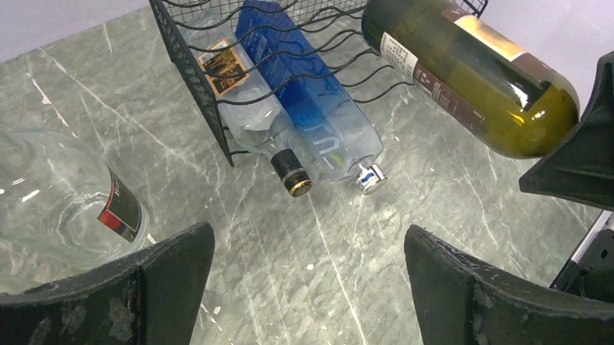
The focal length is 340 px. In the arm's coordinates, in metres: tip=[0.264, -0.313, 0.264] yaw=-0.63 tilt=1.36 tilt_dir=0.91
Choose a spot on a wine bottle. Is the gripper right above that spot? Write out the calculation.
Wine bottle: pixel (500, 91)
Going straight down, the gripper lands at: (280, 306)
Error right in the image ≈ 0.149 m
Error up in the image ≈ 0.132 m
Image right, in the arm's axes = (cos(yaw), sin(yaw)) = (cos(-0.63), sin(-0.63)) = (0.808, -0.589)
Image up, in the arm's axes = (-sin(yaw), cos(yaw)) = (0.589, 0.808)
Move = error right × image right + error up × image up = 0.149 × (0.808, -0.589) + 0.132 × (0.589, 0.808) = (0.198, 0.019) m
Goal = tip + move = (0.264, -0.313) + (0.198, 0.019) = (0.462, -0.294) m
Length of the move = √(0.198² + 0.019²) = 0.199 m
Lined up (within 0.02 m)? 0.199 ≥ 0.02, so no
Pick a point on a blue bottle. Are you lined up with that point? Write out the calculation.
Blue bottle: pixel (335, 128)
Going straight down, the gripper lands at: (280, 306)
Error right in the image ≈ 0.049 m
Error up in the image ≈ 0.189 m
Image right, in the arm's axes = (cos(yaw), sin(yaw)) = (cos(-0.63), sin(-0.63)) = (0.808, -0.589)
Image up, in the arm's axes = (-sin(yaw), cos(yaw)) = (0.589, 0.808)
Move = error right × image right + error up × image up = 0.049 × (0.808, -0.589) + 0.189 × (0.589, 0.808) = (0.151, 0.124) m
Goal = tip + move = (0.264, -0.313) + (0.151, 0.124) = (0.415, -0.189) m
Length of the move = √(0.151² + 0.124²) = 0.195 m
Lined up (within 0.02 m)? 0.195 ≥ 0.02, so no
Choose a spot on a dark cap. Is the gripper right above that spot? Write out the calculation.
Dark cap: pixel (287, 166)
Going straight down, the gripper lands at: (280, 306)
Error right in the image ≈ -0.005 m (measured parallel to the ground, though from here the point appears right of the landing spot)
Error up in the image ≈ 0.139 m
Image right, in the arm's axes = (cos(yaw), sin(yaw)) = (cos(-0.63), sin(-0.63)) = (0.808, -0.589)
Image up, in the arm's axes = (-sin(yaw), cos(yaw)) = (0.589, 0.808)
Move = error right × image right + error up × image up = -0.005 × (0.808, -0.589) + 0.139 × (0.589, 0.808) = (0.078, 0.115) m
Goal = tip + move = (0.264, -0.313) + (0.078, 0.115) = (0.342, -0.198) m
Length of the move = √(0.078² + 0.115²) = 0.139 m
Lined up (within 0.02 m)? 0.139 ≥ 0.02, so no
